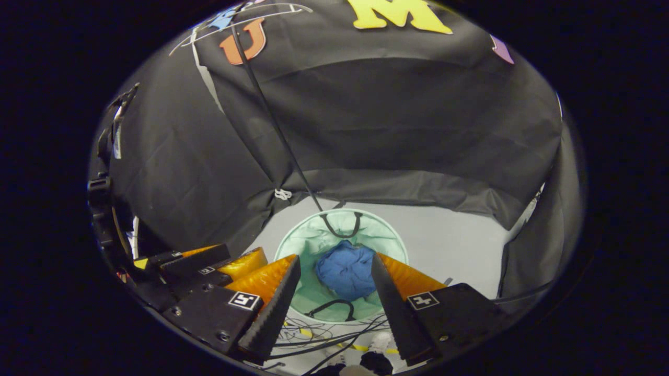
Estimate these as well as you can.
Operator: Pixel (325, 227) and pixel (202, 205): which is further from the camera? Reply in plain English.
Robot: Pixel (202, 205) is the more distant one.
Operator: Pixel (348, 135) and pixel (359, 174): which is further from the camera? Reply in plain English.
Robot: Pixel (359, 174) is the more distant one.
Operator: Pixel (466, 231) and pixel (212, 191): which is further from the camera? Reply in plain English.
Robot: Pixel (212, 191) is the more distant one.
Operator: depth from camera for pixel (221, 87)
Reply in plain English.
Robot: 57.4 centimetres or so.
